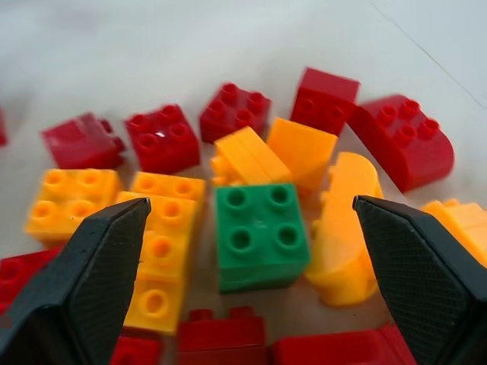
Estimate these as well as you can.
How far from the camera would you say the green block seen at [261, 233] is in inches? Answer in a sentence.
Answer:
Its depth is about 4.1 in.
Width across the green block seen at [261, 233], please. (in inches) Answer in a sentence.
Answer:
I'd put it at 1.2 in.
